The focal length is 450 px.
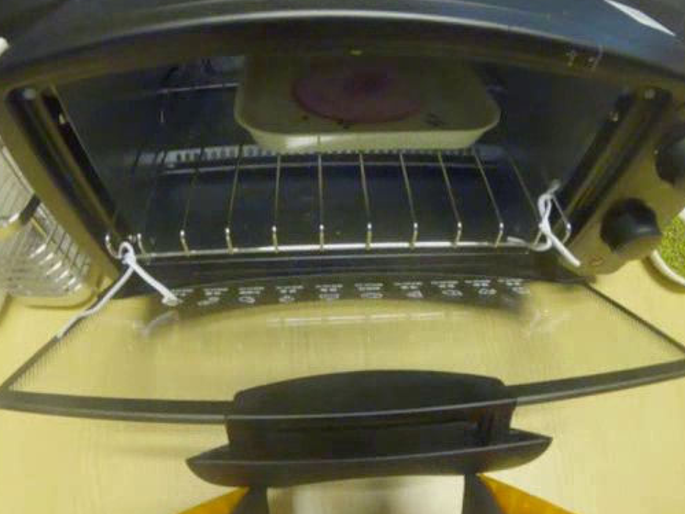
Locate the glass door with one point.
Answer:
(354, 349)

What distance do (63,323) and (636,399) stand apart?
369mm

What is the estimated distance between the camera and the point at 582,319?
0.24m

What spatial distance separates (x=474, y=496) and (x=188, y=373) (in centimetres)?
16.4

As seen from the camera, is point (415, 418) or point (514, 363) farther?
point (514, 363)

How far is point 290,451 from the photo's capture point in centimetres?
11.1

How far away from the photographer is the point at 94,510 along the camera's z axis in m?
0.17

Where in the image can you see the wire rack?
(327,204)

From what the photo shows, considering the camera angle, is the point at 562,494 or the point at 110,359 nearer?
the point at 562,494

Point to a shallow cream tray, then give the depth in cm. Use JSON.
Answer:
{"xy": [365, 102], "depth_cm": 26.2}

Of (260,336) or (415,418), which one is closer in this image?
(415,418)

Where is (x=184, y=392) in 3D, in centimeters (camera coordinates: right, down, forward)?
(-8.5, 8.0, 21.2)

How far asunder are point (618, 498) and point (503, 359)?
0.397ft

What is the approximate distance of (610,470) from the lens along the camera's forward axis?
186 mm

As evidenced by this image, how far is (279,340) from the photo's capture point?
23.6 cm

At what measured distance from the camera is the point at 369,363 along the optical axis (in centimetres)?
22.8

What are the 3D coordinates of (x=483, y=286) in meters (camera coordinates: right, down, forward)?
(0.086, 0.019, 0.257)

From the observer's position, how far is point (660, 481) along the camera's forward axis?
178mm

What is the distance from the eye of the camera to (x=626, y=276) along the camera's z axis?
0.27m

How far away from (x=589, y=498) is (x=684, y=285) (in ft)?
0.68
